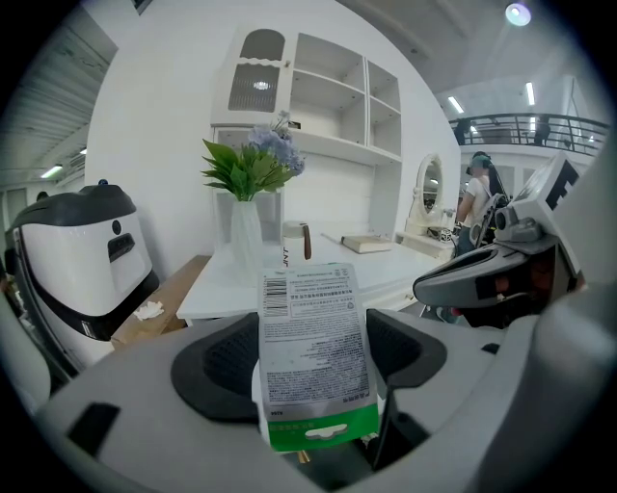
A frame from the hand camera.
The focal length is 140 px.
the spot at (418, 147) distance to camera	102.0 centimeters.
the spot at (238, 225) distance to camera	29.2 centimeters.
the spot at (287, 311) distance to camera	8.5 centimeters.
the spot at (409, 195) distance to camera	113.2 centimeters.
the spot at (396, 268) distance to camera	49.0 centimeters.
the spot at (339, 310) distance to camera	8.8 centimeters.
